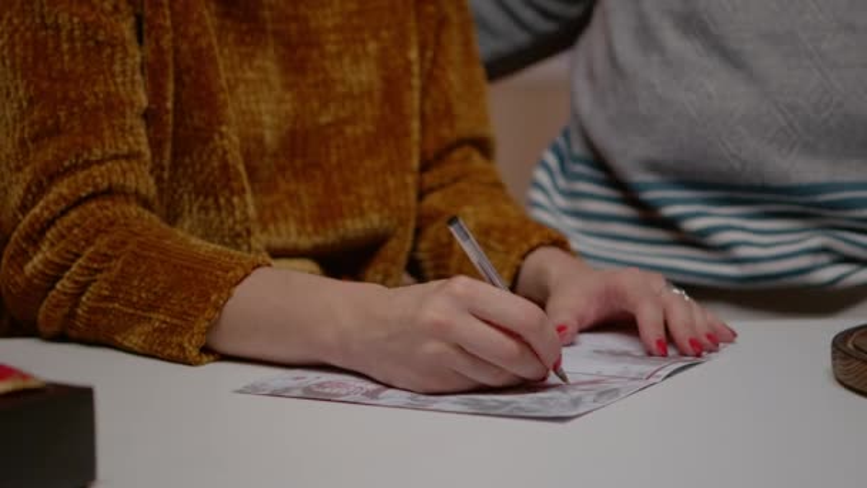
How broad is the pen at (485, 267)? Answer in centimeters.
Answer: 0.9 centimeters
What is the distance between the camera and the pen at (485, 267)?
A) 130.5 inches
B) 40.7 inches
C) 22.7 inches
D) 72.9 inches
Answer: B) 40.7 inches
